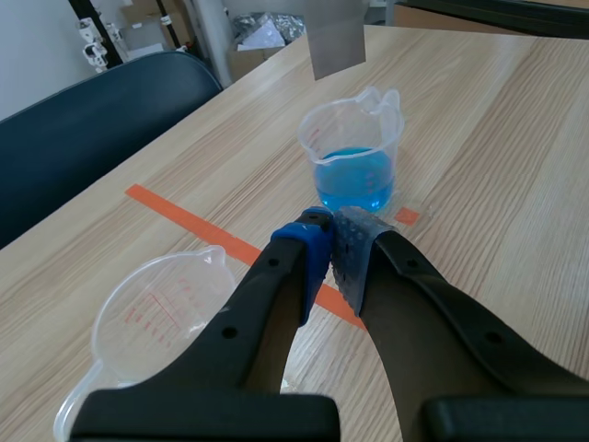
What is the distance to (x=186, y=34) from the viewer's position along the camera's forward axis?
2100mm

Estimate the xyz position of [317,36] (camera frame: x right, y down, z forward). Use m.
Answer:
(0.014, -0.142, 0.267)

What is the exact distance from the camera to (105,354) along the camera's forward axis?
212 millimetres

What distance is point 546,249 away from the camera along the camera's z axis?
0.299 m

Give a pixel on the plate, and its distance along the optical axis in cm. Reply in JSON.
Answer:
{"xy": [336, 37], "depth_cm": 26.7}

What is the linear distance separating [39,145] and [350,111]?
0.469 m

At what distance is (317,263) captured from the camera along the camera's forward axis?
0.101 metres

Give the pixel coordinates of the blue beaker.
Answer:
[355,161]

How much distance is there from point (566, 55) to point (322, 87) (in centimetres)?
33.8

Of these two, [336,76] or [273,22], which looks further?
[273,22]

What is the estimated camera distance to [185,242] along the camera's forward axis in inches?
15.04

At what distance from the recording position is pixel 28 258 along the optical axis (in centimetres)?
41.4

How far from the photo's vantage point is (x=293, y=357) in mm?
276

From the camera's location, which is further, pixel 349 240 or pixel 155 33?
pixel 155 33

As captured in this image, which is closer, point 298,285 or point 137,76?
point 298,285

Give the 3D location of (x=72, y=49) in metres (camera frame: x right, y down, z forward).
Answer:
(-1.037, -0.821, 1.647)

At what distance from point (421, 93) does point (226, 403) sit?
20.75 inches

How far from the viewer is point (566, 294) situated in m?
0.271

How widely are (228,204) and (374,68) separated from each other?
1.111 feet
